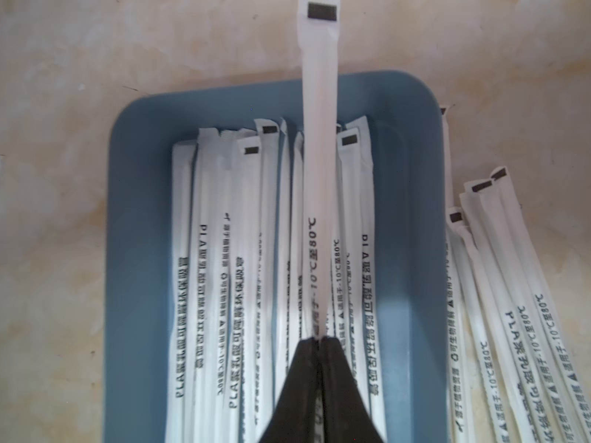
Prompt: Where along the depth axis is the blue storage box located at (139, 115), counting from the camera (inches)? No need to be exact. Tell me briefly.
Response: About 6 inches from the camera.

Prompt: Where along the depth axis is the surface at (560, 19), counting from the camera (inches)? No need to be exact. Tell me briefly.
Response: About 5 inches from the camera.

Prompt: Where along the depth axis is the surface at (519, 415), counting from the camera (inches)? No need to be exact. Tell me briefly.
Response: About 5 inches from the camera.

